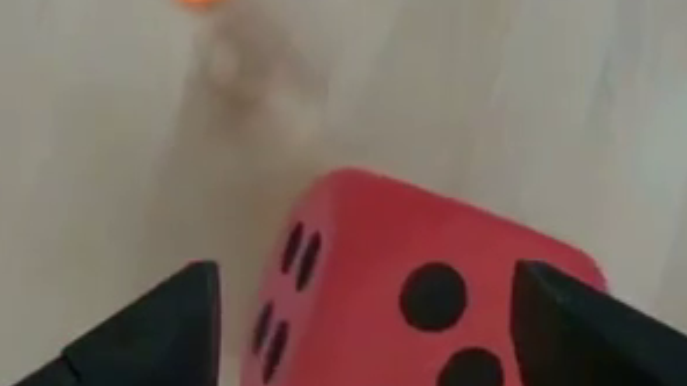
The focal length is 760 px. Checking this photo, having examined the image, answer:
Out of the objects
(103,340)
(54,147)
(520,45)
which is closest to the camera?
(103,340)

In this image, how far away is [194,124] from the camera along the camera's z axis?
0.899ft

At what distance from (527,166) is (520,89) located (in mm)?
32

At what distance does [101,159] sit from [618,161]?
0.699 feet

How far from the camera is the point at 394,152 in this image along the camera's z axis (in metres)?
0.298

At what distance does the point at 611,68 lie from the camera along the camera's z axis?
32.4 cm

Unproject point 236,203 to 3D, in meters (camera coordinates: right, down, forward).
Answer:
(-0.041, 0.004, 0.281)

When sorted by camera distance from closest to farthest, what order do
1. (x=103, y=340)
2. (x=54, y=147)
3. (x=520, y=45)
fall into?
1. (x=103, y=340)
2. (x=54, y=147)
3. (x=520, y=45)

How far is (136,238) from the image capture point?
0.271 meters

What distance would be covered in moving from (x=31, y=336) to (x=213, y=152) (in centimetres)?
9.2

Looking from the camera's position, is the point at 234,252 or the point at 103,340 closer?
the point at 103,340

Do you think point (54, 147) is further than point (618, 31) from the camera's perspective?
No

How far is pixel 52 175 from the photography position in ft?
0.855

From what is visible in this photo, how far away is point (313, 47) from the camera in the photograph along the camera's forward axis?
285 mm

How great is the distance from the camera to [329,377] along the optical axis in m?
0.183

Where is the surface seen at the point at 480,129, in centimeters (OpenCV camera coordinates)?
(5.5, -2.6, 30.8)

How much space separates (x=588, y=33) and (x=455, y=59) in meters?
0.061

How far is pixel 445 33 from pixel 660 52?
0.327 feet

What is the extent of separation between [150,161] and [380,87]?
0.093m

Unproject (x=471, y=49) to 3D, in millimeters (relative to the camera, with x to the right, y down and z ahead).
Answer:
(51, -58, 304)

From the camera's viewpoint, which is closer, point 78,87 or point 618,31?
point 78,87

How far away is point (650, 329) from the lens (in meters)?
0.087

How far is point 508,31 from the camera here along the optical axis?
12.14 inches
